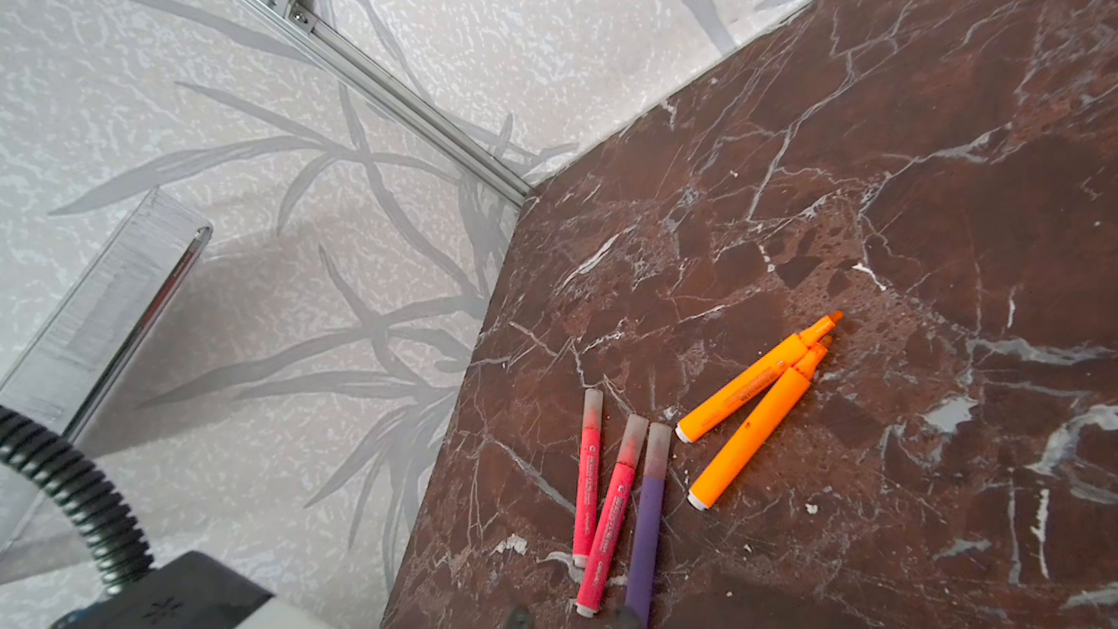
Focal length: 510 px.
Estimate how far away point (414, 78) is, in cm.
71.5
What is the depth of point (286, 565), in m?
0.593
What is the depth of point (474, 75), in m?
0.684
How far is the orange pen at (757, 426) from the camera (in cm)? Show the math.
Real size ≈ 12.2 cm
Opposite edges: (693, 505), (830, 339)
Size in the image = sqrt((830 - 693)^2 + (505 - 339)^2) = 215 px
Depth = focal length * real size / size in the image = 510 * 12.2 / 215 = 28.9 cm
